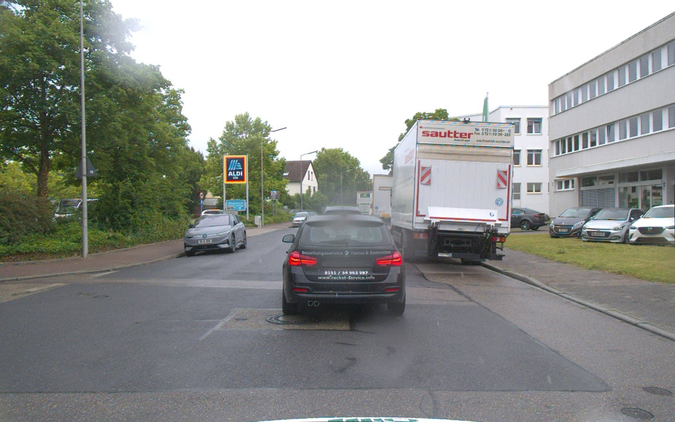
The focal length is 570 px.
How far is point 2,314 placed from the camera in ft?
28.5

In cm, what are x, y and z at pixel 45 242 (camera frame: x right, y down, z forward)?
(-959, 108, 1829)

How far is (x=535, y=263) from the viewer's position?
1629cm

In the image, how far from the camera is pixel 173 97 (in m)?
33.8

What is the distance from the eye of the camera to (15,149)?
19915mm

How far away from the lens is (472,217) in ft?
48.2

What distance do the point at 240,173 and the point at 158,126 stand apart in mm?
24426

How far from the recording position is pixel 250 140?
200 ft

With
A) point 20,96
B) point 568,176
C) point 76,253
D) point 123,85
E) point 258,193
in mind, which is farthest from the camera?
point 258,193

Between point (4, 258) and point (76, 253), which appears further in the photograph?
point (76, 253)

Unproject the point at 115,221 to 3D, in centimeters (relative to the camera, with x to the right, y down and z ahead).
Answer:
(-971, 55, 2423)

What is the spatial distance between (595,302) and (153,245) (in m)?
20.3

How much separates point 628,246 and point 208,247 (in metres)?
14.7

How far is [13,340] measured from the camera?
6.80 m

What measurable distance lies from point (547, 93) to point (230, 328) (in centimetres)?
5199

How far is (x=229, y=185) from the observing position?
60.7 meters

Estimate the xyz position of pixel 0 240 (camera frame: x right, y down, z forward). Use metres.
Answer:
(-10.21, 0.94, 16.93)

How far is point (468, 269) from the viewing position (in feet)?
50.8

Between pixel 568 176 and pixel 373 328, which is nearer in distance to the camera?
pixel 373 328

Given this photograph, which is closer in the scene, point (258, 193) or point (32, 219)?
point (32, 219)

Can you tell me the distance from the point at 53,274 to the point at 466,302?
1106 centimetres

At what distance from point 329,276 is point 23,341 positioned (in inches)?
146

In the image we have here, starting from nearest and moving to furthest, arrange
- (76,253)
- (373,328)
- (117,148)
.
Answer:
(373,328) → (76,253) → (117,148)
